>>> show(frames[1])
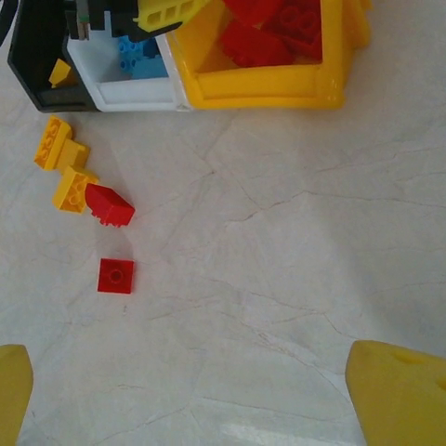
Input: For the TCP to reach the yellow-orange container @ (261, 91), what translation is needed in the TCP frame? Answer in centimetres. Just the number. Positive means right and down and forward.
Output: 5.4, -4.3, 20.2
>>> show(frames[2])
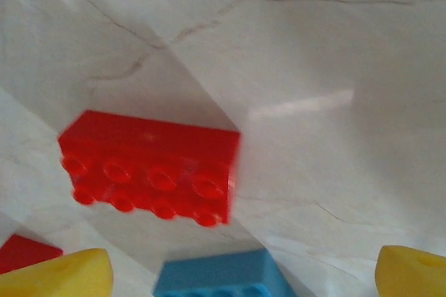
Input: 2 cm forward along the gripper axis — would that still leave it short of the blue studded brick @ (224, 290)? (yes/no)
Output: Yes.
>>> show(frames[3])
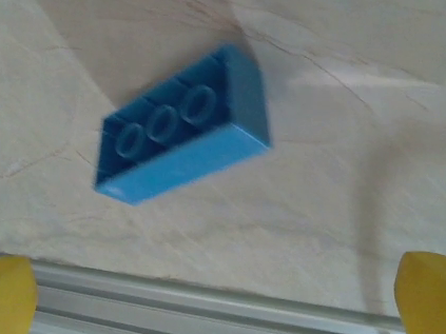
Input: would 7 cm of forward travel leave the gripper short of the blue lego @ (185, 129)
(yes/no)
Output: No.
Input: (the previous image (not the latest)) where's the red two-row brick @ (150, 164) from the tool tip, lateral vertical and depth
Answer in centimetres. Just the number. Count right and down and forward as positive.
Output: -3.1, -1.6, 2.8
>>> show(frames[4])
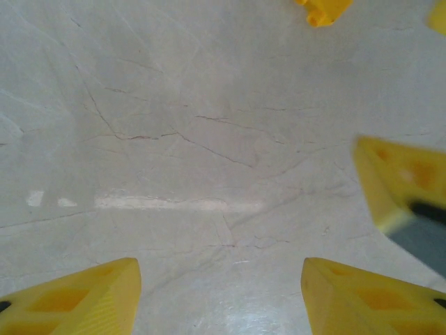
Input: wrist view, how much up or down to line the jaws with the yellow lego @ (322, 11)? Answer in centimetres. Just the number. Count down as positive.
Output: -8.5
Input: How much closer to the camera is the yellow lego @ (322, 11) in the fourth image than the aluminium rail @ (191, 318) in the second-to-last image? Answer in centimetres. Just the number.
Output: 7.6
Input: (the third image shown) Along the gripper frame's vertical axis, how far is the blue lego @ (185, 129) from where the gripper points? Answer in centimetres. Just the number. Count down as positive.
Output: -1.1
